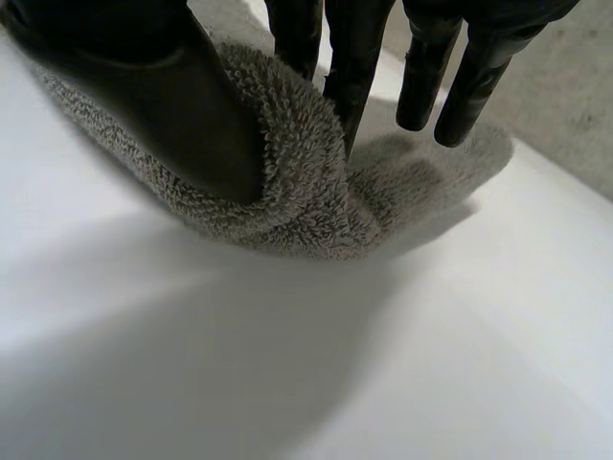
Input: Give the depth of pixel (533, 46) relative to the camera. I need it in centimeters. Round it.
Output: 58 centimeters
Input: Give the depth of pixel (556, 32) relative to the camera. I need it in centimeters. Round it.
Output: 56 centimeters
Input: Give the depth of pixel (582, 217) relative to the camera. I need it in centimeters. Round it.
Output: 47 centimeters
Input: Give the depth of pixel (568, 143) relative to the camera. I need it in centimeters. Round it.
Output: 58 centimeters
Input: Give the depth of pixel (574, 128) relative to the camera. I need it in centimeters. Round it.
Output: 57 centimeters
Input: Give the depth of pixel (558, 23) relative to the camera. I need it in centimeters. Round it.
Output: 56 centimeters
